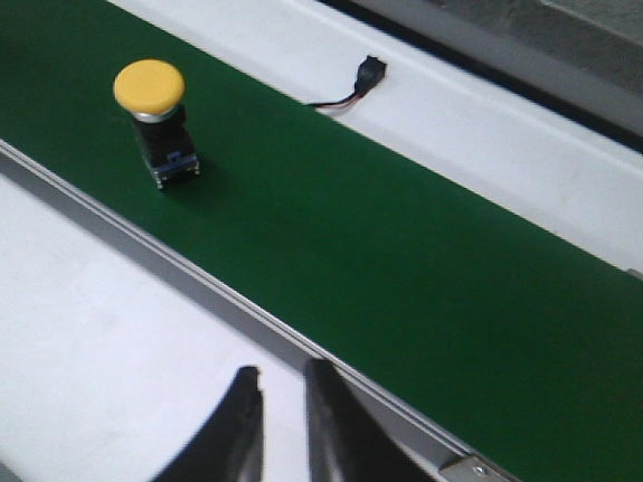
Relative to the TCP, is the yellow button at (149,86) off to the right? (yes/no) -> no
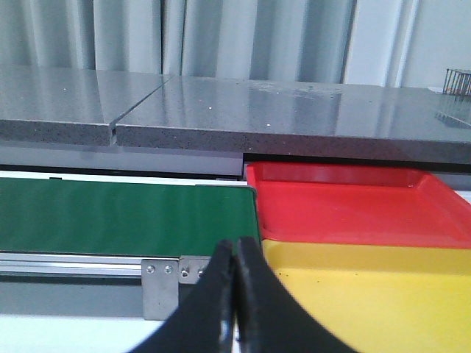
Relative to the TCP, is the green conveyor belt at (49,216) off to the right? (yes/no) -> no
